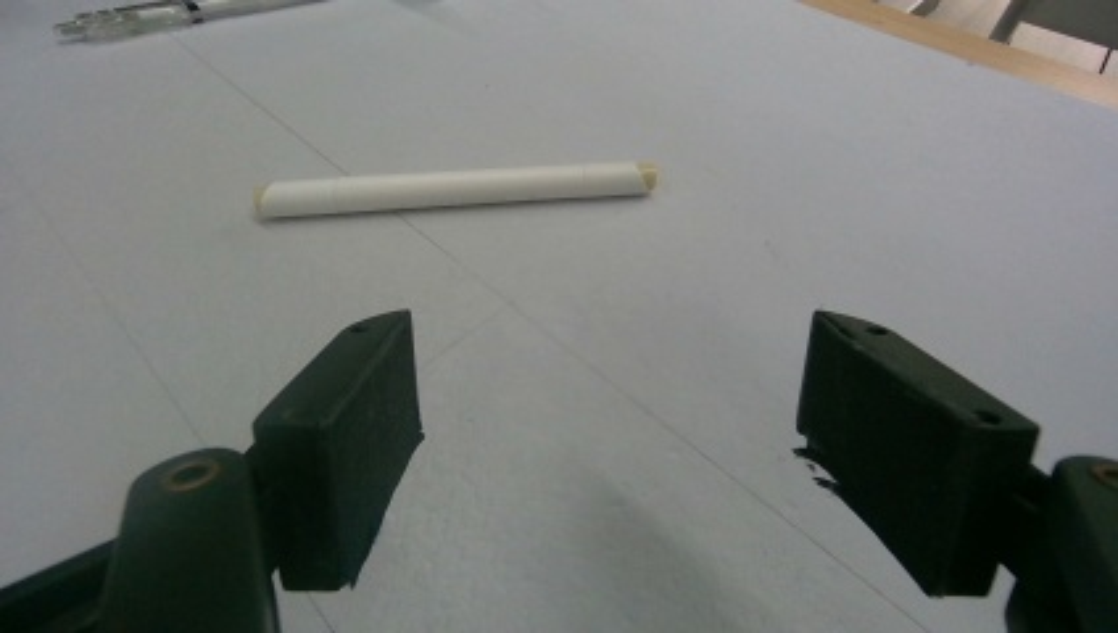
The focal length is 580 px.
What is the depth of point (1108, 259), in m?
0.213
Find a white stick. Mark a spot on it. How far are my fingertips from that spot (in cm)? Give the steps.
Where the fingertips would meet: at (603, 349), depth ≈ 11.2 cm
White stick: at (294, 199), depth ≈ 20.4 cm
Ahead = object depth − fingertip depth = 20.4 − 11.2 = 9.2 cm
Right of the fingertips ≈ -10.3 cm
Down from the fingertips ≈ -4.8 cm
Distance = √(ahead² + right² + down²) = √(9.2² + (-10.3)² + (-4.8)²) = 14.6 cm
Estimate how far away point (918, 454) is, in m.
0.073
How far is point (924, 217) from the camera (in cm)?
22.5
